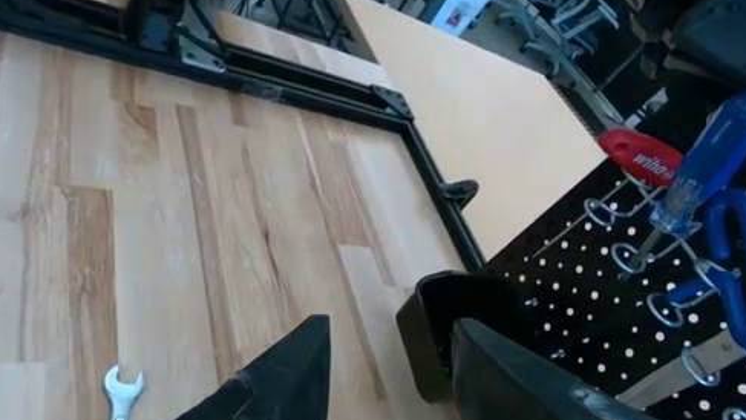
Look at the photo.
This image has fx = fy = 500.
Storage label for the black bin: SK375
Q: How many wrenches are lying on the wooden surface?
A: One
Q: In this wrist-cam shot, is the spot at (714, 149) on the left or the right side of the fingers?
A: right
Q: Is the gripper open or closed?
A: Open
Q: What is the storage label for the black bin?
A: SK375
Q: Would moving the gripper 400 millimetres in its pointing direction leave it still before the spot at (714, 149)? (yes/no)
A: No.
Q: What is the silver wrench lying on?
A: The wooden tabletop
